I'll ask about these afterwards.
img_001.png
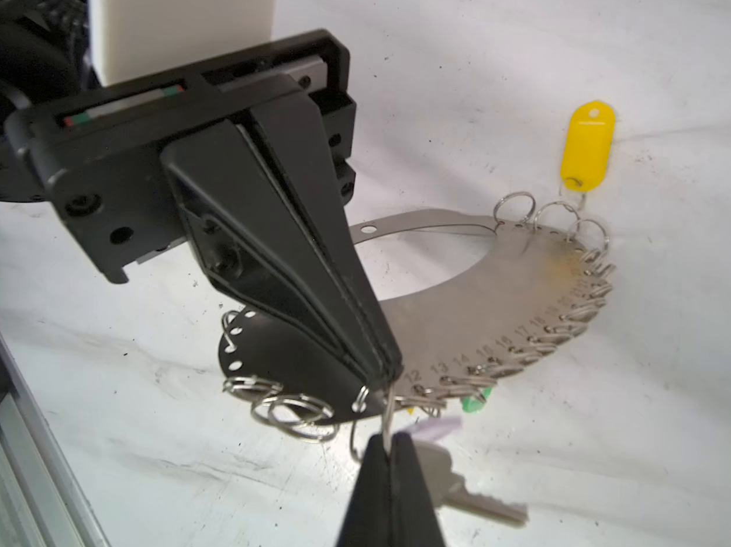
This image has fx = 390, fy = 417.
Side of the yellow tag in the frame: right.
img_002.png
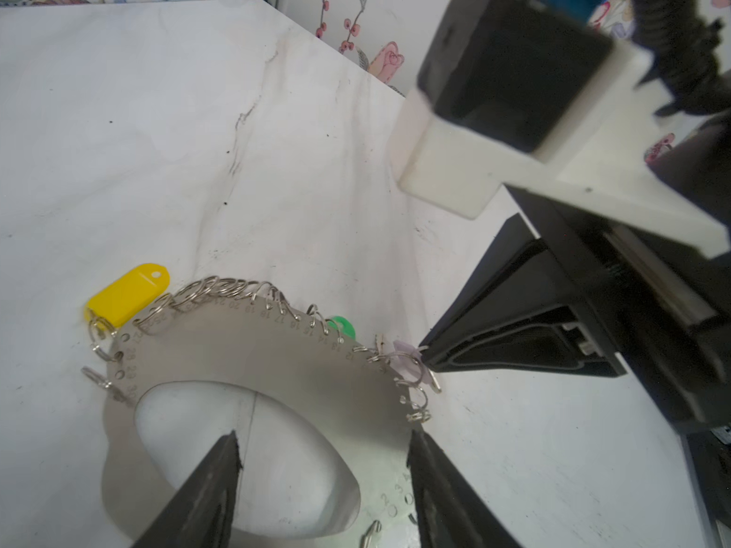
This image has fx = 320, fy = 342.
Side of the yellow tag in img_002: left.
